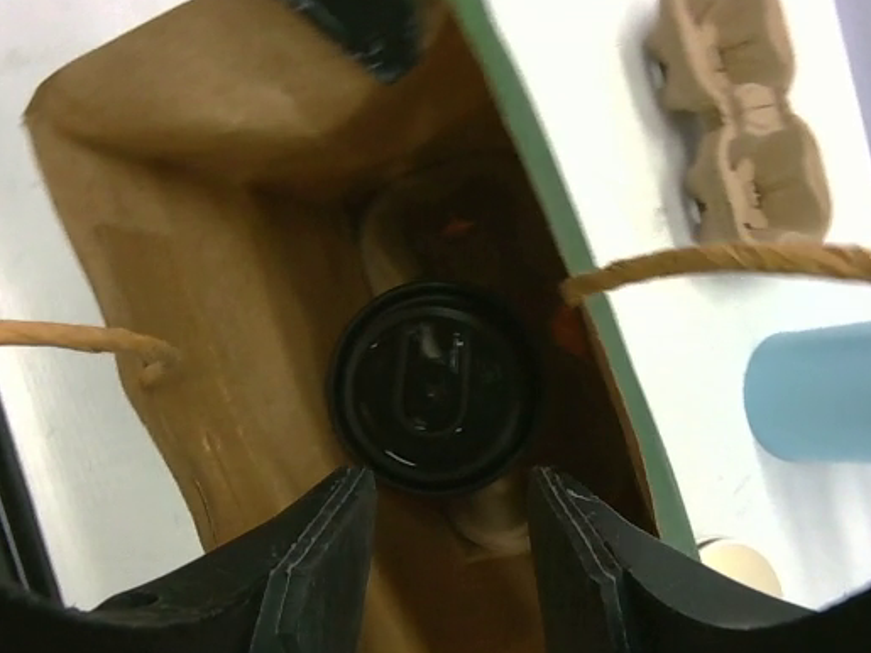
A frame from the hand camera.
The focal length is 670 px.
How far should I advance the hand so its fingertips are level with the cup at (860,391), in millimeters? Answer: 190 millimeters.
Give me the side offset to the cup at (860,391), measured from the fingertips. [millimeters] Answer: 273 millimeters to the right.
